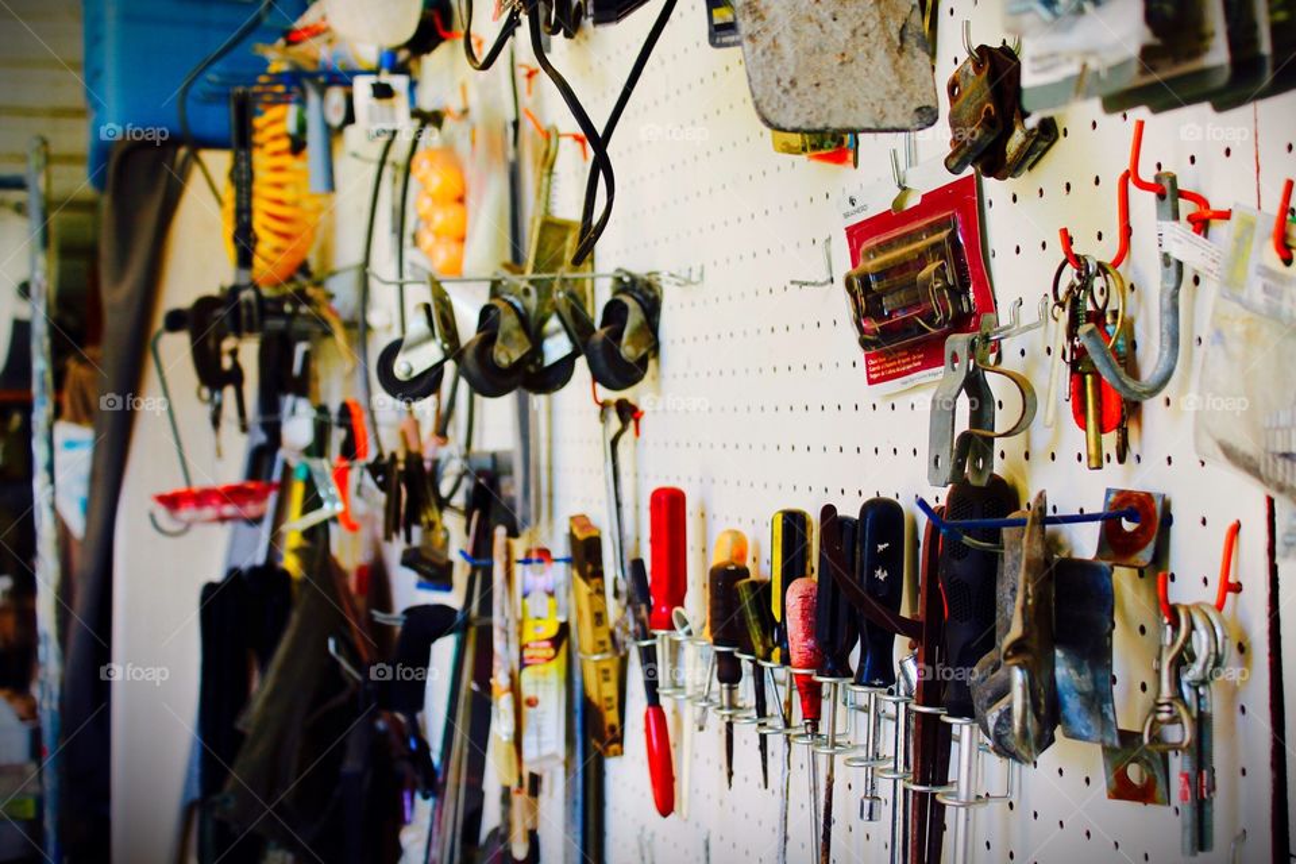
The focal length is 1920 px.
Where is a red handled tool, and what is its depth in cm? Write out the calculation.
Position in the image: (651, 695)
Edges: (637, 558), (667, 814)
Apparent size = √((667 - 637)² + (814 - 558)²) = 258 px
Physical size ≈ 20.6 cm
Depth = focal length · physical size / apparent size = 1920 · 20.6 / 258 = 153.3 cm
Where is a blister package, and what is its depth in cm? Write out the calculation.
Position in the image: (915, 280)
Edges: (894, 388), (934, 188)
Apparent size = √((934 - 894)² + (388 - 188)²) = 204 px
Physical size ≈ 13.6 cm
Depth = focal length · physical size / apparent size = 1920 · 13.6 / 204 = 128.0 cm
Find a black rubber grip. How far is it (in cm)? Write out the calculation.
Position in the image: (969, 585)
Edges: (956, 714), (991, 477)
Apparent size = √((991 - 956)² + (714 - 477)²) = 240 px
Physical size ≈ 14.8 cm
Depth = focal length · physical size / apparent size = 1920 · 14.8 / 240 = 118.4 cm
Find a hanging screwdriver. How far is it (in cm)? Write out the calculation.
Position in the image: (874, 636)
Edges: (868, 820), (884, 498)
Apparent size = √((884 - 868)² + (820 - 498)²) = 322 px
Physical size ≈ 21.2 cm
Depth = focal length · physical size / apparent size = 1920 · 21.2 / 322 = 126.4 cm
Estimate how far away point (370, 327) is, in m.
2.333
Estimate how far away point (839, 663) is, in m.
1.296
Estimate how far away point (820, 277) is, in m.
1.402
